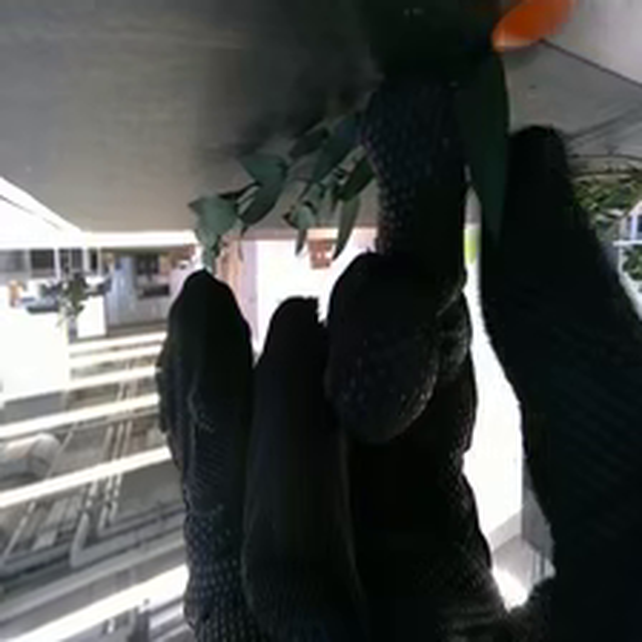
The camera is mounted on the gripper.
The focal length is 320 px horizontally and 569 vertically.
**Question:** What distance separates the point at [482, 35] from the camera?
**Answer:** around 6.7 cm

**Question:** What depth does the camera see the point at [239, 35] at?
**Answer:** around 6.6 cm

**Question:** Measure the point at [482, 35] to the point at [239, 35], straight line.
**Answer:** around 5.0 cm

